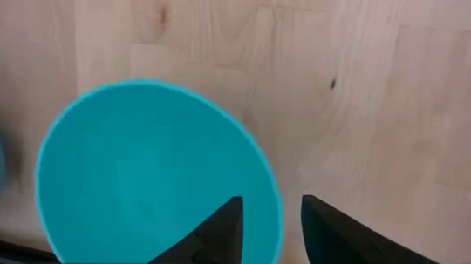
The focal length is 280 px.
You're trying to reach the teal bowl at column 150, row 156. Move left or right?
Pretty sure it's left.
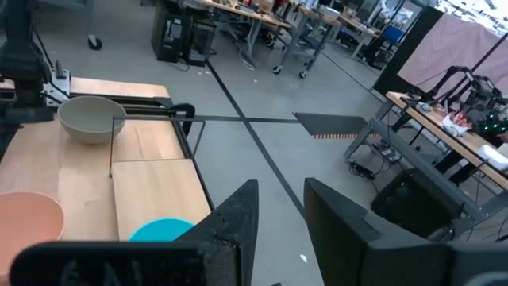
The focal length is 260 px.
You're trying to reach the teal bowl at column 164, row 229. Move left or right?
Pretty sure it's left.
